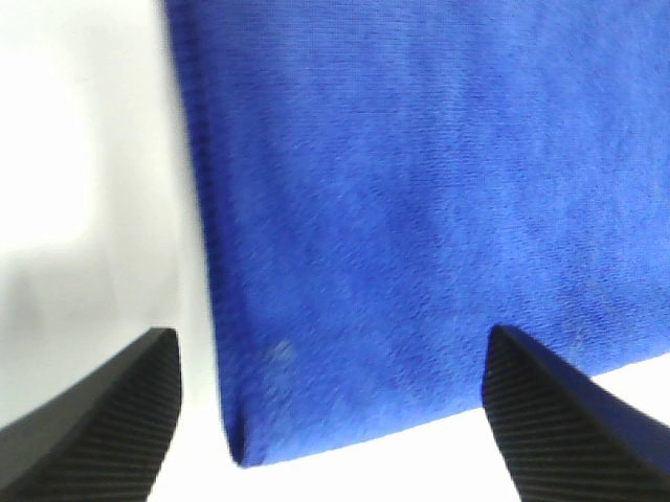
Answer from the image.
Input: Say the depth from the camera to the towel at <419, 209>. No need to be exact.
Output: about 17 cm
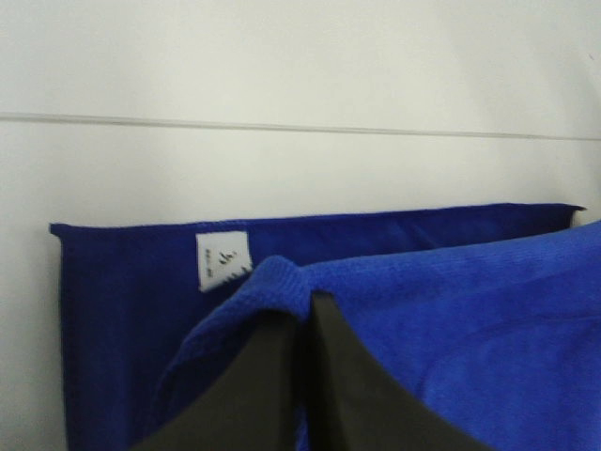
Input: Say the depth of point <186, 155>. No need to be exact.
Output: about 23 cm
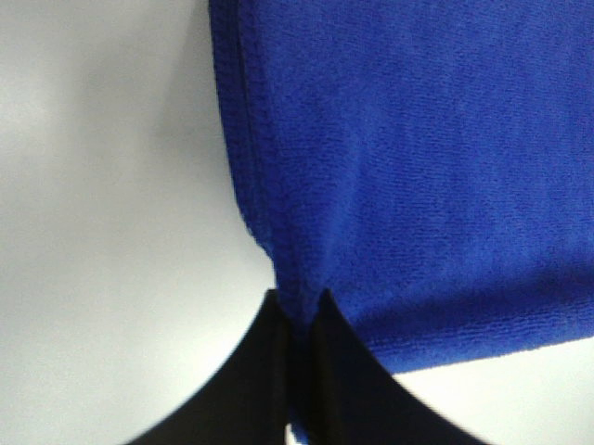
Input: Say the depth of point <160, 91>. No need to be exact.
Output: about 13 cm
